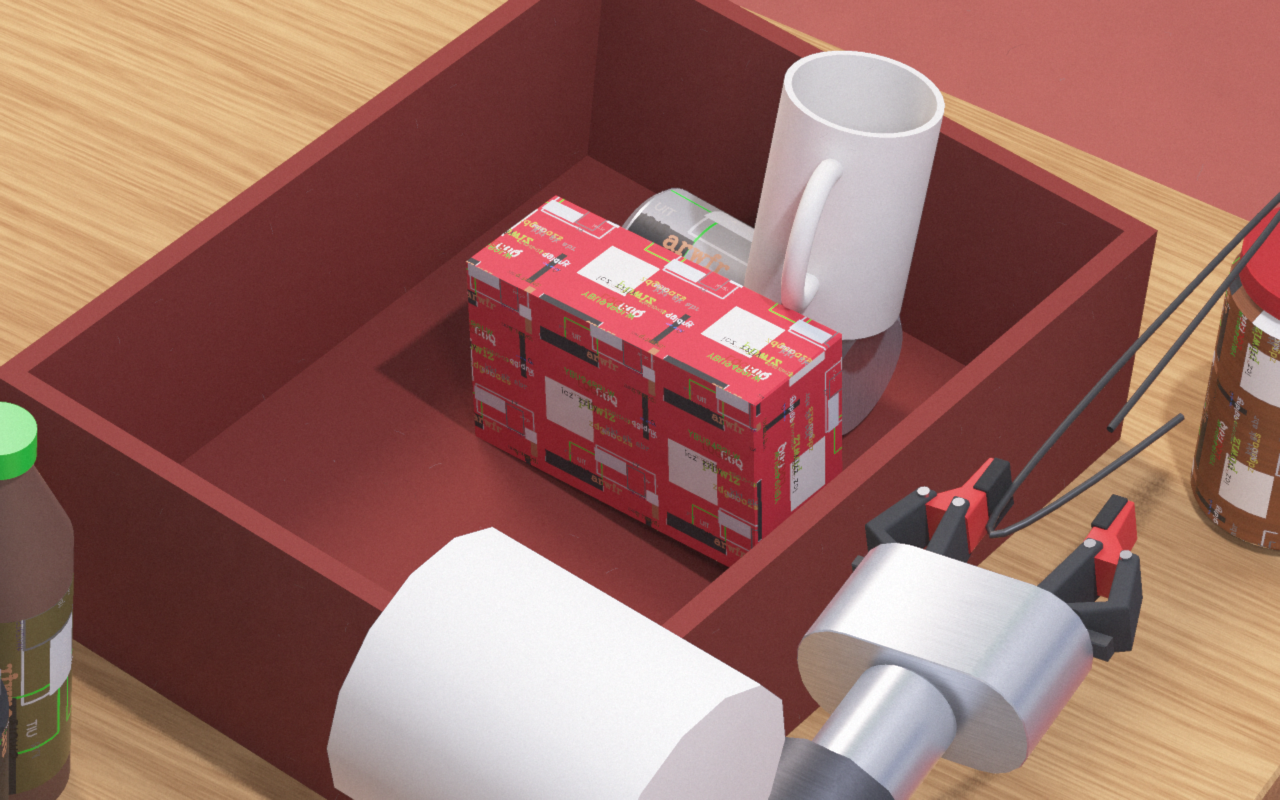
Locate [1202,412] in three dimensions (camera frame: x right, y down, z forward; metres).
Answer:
(0.242, 0.005, 2.466)

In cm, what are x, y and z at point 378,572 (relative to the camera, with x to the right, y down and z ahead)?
(-11.0, 7.2, 241.0)

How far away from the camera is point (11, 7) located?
8.783ft

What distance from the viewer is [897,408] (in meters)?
2.512

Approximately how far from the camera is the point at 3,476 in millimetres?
2185

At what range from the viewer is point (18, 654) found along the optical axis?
2230 mm

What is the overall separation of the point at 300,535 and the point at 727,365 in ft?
0.667

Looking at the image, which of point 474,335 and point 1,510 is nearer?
point 1,510

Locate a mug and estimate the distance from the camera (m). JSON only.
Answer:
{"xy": [845, 190], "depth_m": 2.384}

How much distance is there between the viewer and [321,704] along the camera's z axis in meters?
2.282

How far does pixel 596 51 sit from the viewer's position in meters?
2.584

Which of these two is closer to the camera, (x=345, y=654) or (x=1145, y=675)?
(x=345, y=654)

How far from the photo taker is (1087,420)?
247.0 cm

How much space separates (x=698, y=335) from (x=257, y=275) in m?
0.195

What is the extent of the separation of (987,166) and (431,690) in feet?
2.227

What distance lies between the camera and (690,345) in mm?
2370

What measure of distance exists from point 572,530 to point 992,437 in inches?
7.33

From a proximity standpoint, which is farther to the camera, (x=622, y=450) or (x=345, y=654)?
(x=622, y=450)
